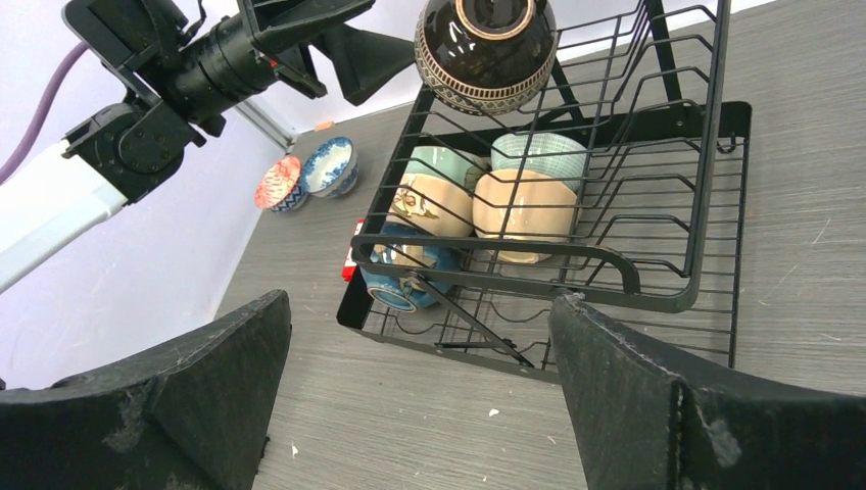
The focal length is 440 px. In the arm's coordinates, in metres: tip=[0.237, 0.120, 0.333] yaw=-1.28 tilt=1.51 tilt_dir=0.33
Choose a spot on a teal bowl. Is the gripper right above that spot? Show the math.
Teal bowl: at (564, 165)
Where the gripper would land: (620, 460)
Offset right in the image ≈ 0.027 m (measured in the arm's xy plane; from this camera angle, the point appears left of the landing spot)
Offset up in the image ≈ 0.262 m
Image right, in the arm's axes = (cos(yaw), sin(yaw)) = (cos(-1.28), sin(-1.28)) = (0.287, -0.958)
Image up, in the arm's axes = (-sin(yaw), cos(yaw)) = (0.958, 0.287)
Move = offset right × image right + offset up × image up = 0.027 × (0.287, -0.958) + 0.262 × (0.958, 0.287) = (0.259, 0.049) m
Target = tip + move = (0.237, 0.120) + (0.259, 0.049) = (0.496, 0.169) m
Distance to move = √(0.259² + 0.049²) = 0.264 m
Lined up (within 0.02 m)? 0.264 ≥ 0.02, so no
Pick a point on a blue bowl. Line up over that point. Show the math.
Blue bowl: at (392, 291)
Where the gripper would land: (620, 460)
Offset right in the image ≈ -0.173 m
Offset up in the image ≈ 0.169 m
Image right, in the arm's axes = (cos(yaw), sin(yaw)) = (cos(-1.28), sin(-1.28)) = (0.287, -0.958)
Image up, in the arm's axes = (-sin(yaw), cos(yaw)) = (0.958, 0.287)
Move = offset right × image right + offset up × image up = -0.173 × (0.287, -0.958) + 0.169 × (0.958, 0.287) = (0.112, 0.214) m
Target = tip + move = (0.237, 0.120) + (0.112, 0.214) = (0.349, 0.334) m
Distance to move = √(0.112² + 0.214²) = 0.242 m
Lined up before moving (within 0.02 m)? 0.242 ≥ 0.02, so no
